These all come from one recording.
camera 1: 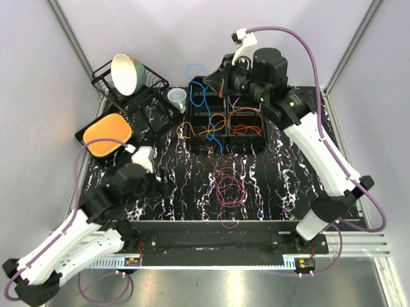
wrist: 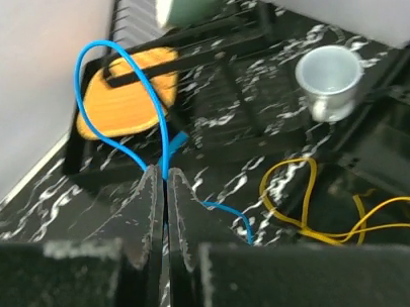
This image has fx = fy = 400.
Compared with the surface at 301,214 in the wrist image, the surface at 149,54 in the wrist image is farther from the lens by 19 cm.
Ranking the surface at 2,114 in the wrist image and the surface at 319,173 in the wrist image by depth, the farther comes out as the surface at 2,114 in the wrist image.
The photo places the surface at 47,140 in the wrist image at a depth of 84 cm.
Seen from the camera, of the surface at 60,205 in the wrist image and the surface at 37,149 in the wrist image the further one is the surface at 37,149 in the wrist image.
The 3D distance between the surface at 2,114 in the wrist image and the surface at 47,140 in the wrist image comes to 13 cm.
